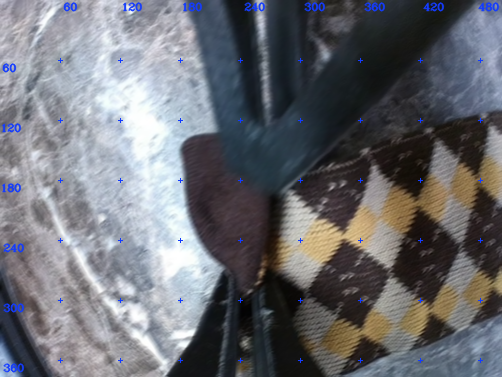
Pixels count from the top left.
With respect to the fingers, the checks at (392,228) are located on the right.
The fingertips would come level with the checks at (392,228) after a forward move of 8 millimeters.
